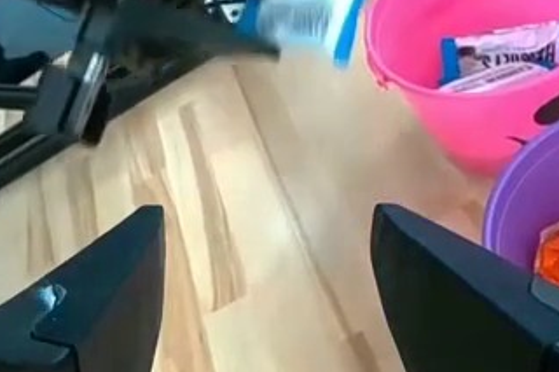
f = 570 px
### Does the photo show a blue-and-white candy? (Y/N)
Y.

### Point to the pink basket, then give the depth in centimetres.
(503, 9), 40.9 cm

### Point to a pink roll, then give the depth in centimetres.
No pink roll in view, so I can't say.

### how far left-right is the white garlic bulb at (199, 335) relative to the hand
I can't spot any white garlic bulb.

